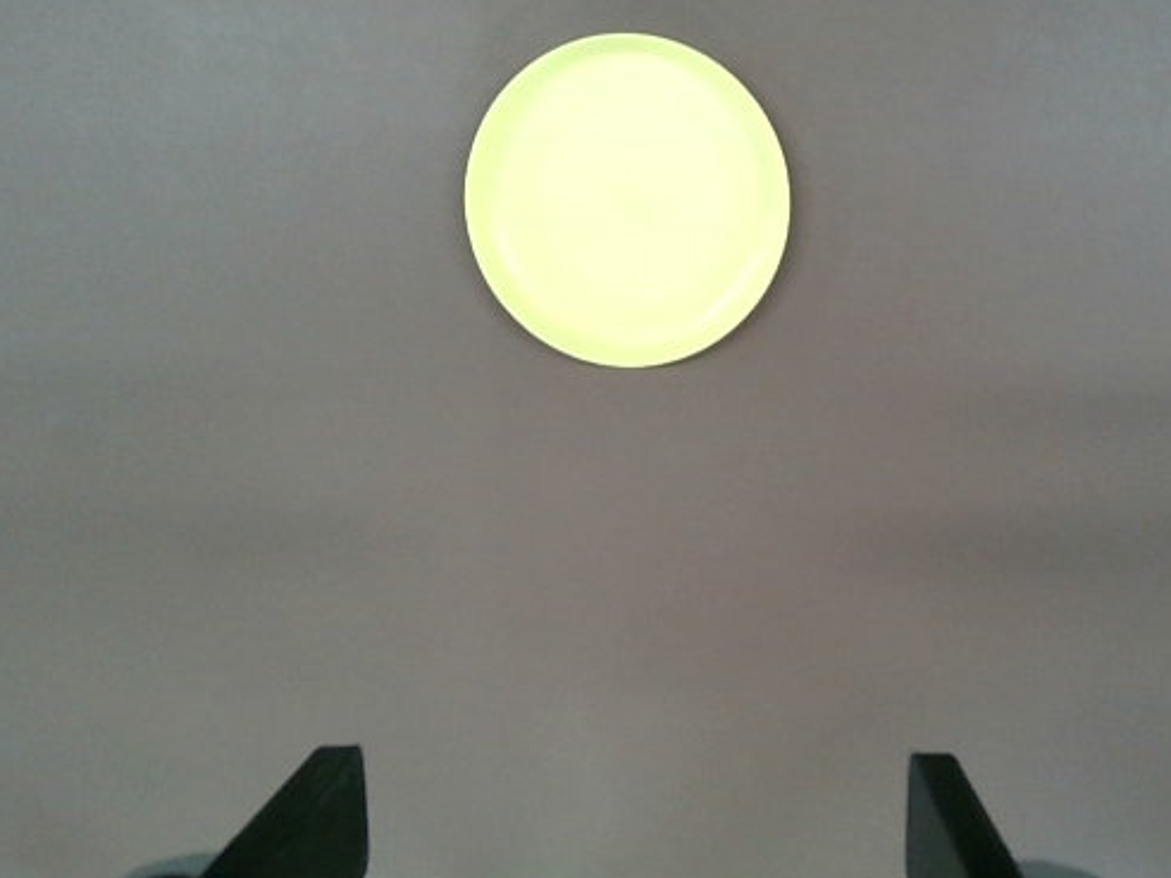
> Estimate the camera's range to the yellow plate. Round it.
The distance from the camera to the yellow plate is 54 centimeters.
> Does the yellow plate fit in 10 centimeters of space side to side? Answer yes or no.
No.
